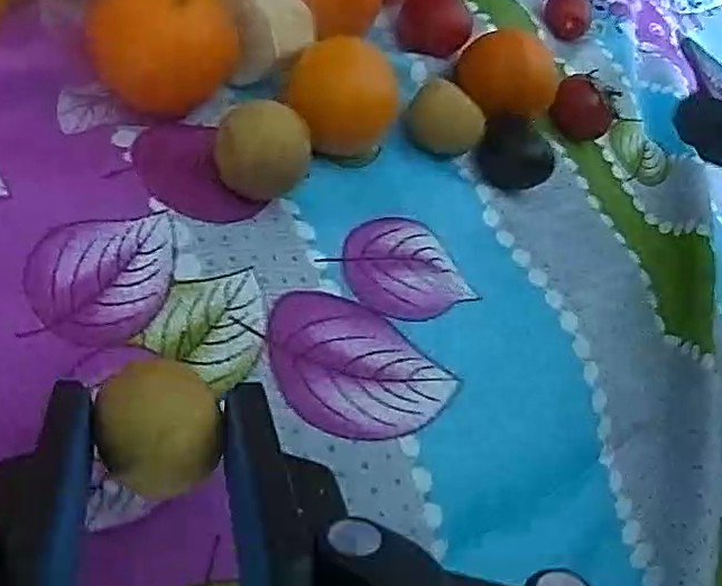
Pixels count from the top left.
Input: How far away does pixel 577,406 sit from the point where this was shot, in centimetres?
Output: 19.9 centimetres
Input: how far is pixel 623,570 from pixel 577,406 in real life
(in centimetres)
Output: 5.4 centimetres
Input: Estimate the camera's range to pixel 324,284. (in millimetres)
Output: 172 millimetres
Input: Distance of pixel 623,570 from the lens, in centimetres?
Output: 19.0 centimetres
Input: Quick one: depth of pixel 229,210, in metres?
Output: 0.168 metres
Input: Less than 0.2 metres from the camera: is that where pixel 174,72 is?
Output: yes
